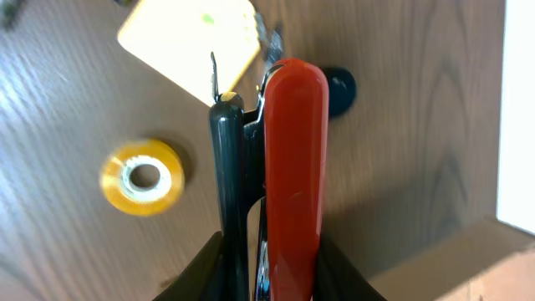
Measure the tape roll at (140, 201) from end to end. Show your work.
Physical size ≈ 5.7 cm
Endpoints: (102, 189), (182, 168)
Apparent size = √((182 - 102)² + (189 - 168)²) = 83 px
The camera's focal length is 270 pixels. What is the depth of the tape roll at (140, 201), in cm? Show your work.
Depth = focal length × physical size / apparent size = 270 × 5.7 / 83 = 18.5 cm
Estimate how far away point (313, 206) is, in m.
0.071
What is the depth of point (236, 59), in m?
0.206
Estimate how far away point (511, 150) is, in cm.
36.9
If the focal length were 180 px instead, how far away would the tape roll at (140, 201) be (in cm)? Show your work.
Depth = focal length × physical size / apparent size = 180 × 5.7 / 83 = 12.4 cm
